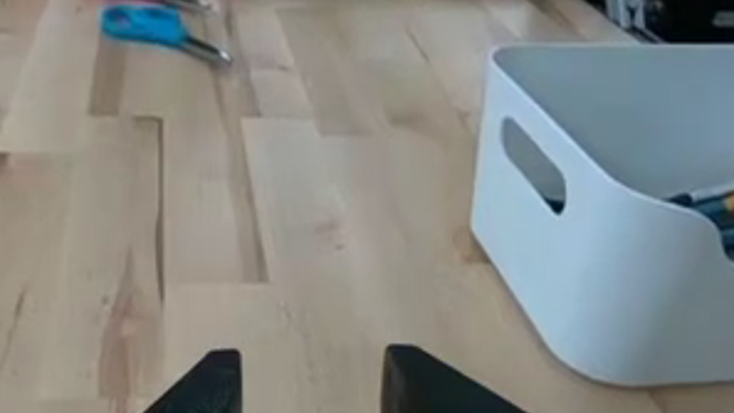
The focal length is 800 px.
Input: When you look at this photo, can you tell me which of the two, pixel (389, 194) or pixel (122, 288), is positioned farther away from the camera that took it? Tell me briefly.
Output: Pixel (389, 194) is the farther one.
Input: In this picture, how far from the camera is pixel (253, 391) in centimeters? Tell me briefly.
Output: I'd estimate 27.2cm.
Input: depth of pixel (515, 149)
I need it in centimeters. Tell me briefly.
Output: 35.1cm from the camera.
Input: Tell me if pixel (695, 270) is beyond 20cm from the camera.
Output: yep
